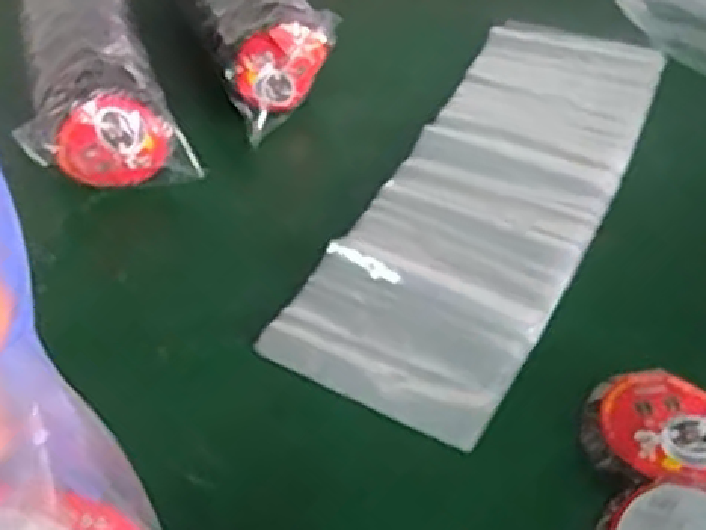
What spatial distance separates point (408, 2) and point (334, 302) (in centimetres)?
86.1

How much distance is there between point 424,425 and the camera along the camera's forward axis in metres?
1.08

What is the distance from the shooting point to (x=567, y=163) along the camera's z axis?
1.43 metres

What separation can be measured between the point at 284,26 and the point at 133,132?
288 millimetres

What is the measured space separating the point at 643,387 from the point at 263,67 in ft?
2.39

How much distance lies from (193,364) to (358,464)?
247 mm

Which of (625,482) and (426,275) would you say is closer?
(625,482)

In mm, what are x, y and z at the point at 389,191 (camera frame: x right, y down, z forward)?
(55, -107, 1367)

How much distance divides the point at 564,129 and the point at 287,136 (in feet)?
1.50

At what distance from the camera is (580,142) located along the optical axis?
1.48 m

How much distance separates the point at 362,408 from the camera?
1.09 meters

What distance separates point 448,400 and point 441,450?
66 mm

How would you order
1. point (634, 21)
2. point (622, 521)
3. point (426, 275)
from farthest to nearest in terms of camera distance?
point (634, 21)
point (426, 275)
point (622, 521)

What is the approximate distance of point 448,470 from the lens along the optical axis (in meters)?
1.04

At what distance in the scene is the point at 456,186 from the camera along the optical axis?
4.517ft

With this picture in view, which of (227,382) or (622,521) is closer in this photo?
(622,521)

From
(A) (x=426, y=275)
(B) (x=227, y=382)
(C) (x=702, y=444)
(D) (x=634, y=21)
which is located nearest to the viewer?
(C) (x=702, y=444)

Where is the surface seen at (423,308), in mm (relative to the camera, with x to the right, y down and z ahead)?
(90, 56, 1185)

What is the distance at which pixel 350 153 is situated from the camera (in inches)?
60.15

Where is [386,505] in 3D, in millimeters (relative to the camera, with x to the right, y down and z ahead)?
(37, 261, 999)

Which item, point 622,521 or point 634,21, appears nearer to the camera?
point 622,521

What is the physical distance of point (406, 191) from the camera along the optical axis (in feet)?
4.50

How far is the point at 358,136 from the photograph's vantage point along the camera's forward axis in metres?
1.57
